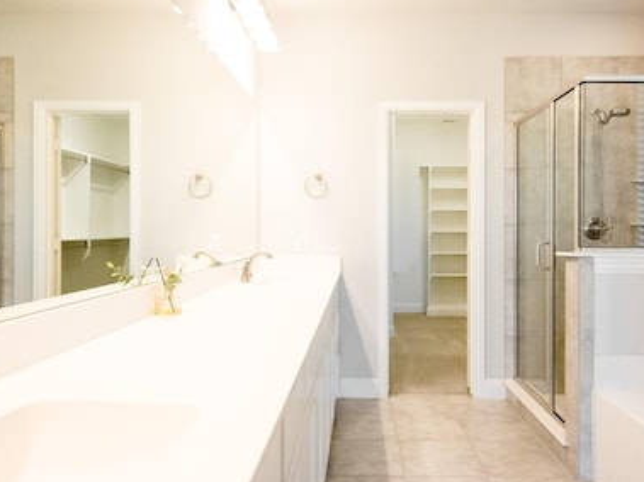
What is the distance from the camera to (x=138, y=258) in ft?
5.59

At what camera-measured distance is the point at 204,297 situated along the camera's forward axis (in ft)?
7.24

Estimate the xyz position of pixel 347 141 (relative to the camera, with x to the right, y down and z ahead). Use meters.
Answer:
(0.19, -0.69, 3.20)

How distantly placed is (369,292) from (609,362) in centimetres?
153

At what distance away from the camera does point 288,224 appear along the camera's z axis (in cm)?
326

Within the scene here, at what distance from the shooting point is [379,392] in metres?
3.24

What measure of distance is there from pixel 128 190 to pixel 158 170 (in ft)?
0.64

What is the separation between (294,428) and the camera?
1.12m

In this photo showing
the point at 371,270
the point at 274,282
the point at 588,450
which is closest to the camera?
the point at 588,450

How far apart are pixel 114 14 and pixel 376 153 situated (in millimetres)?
1996

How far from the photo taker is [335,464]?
235 cm

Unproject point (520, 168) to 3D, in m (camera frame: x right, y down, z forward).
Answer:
(1.36, -0.49, 3.04)

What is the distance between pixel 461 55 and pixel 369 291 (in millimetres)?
1744

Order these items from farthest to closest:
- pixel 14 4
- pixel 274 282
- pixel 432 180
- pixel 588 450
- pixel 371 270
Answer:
pixel 432 180, pixel 371 270, pixel 274 282, pixel 588 450, pixel 14 4

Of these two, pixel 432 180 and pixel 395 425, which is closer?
pixel 395 425

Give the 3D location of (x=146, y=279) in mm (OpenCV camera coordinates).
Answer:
(-607, 133, 1754)

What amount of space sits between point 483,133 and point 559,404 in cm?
176

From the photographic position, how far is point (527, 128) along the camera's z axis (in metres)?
2.92

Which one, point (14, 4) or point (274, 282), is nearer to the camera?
point (14, 4)

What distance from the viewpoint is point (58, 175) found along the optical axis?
121cm

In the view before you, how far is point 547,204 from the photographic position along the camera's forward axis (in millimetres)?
2638

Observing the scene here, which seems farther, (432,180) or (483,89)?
(432,180)

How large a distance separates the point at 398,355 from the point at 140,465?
3781 millimetres
